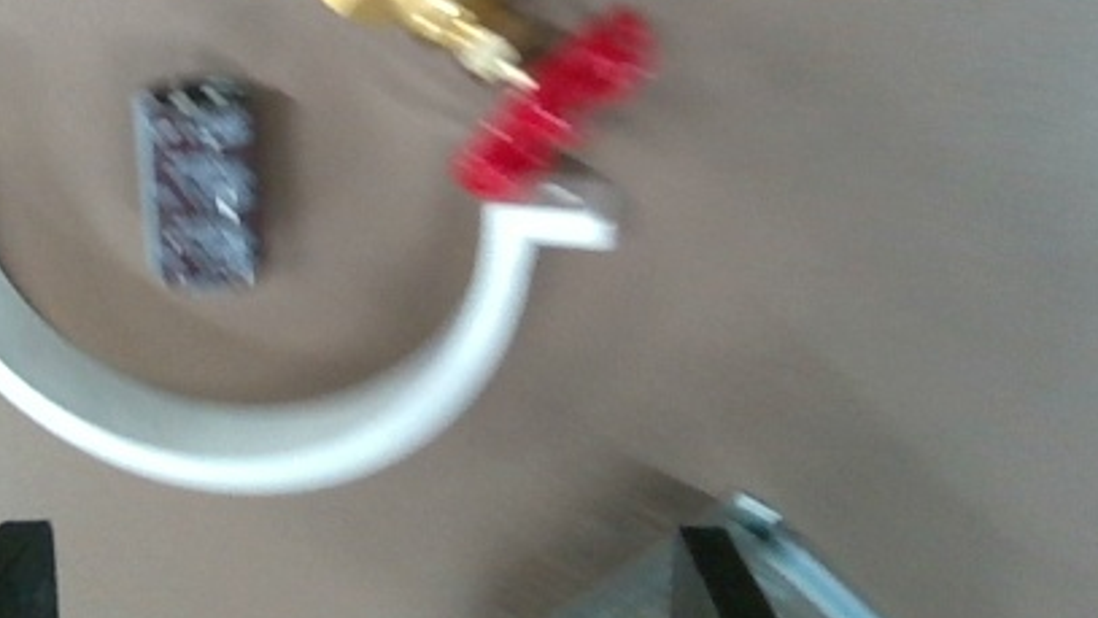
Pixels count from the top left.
true width of the dark chip (millimeters) = 28
the dark chip length (millimeters) = 51
the red-handled valve z-depth (millimeters) = 224
the dark chip range from camera (millimeters) = 248
